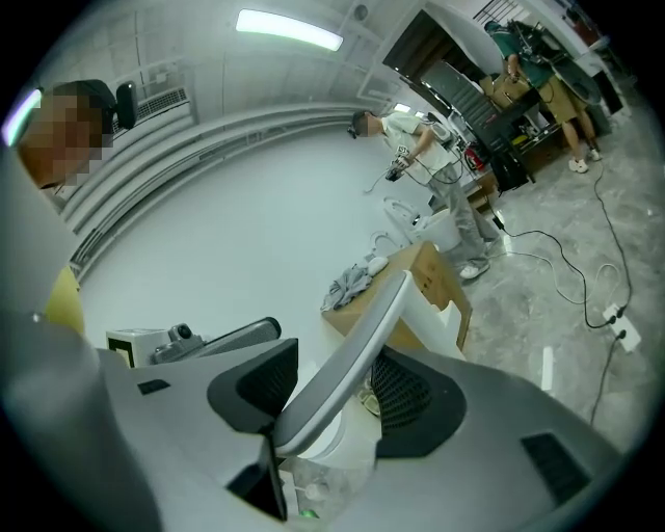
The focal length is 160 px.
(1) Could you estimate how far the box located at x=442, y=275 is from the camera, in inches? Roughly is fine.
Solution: The box located at x=442, y=275 has a depth from the camera of 30 in.
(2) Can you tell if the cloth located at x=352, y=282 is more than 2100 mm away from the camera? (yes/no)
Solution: no
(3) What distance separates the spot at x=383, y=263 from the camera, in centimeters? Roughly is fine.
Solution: Along the camera's viewing axis, the spot at x=383, y=263 is 105 cm out.
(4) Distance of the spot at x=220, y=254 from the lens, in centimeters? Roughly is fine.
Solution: Looking through the camera, the spot at x=220, y=254 is about 112 cm away.
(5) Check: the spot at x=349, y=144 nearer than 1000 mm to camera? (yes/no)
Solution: no
